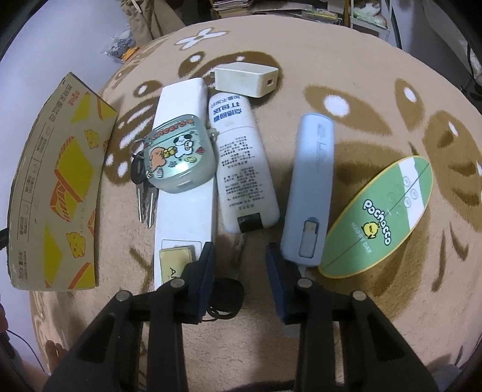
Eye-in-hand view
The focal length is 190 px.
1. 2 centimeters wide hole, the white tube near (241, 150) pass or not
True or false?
false
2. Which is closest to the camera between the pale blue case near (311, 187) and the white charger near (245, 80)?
pale blue case
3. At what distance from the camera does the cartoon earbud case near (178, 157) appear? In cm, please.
12.0
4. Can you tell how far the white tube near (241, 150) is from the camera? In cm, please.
13.4
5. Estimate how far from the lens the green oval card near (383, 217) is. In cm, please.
10.7
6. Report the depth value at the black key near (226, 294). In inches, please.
4.4
